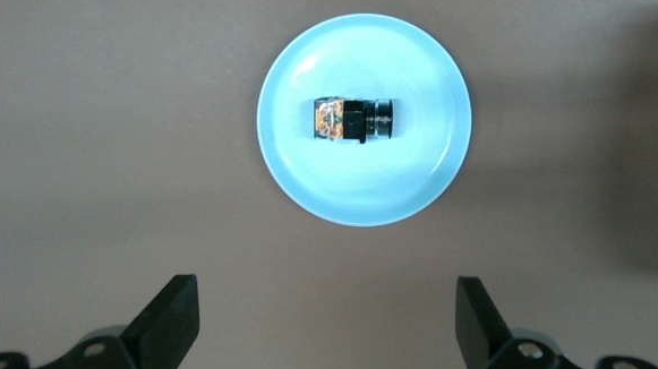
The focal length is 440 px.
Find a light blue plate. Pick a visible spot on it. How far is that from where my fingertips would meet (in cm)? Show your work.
Where the fingertips would meet: at (327, 300), depth ≈ 16.4 cm
Light blue plate: at (362, 56), depth ≈ 38.3 cm
Forward = object depth - fingertip depth = 38.3 - 16.4 = 21.9 cm
Right of the fingertips ≈ 1.8 cm
Down from the fingertips ≈ -13.1 cm
Total distance = sqrt(forward^2 + right^2 + down^2) = sqrt(21.9^2 + 1.8^2 + (-13.1)^2) = 25.6 cm
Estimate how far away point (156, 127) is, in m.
0.40
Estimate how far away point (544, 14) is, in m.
0.38
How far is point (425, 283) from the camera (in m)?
0.42
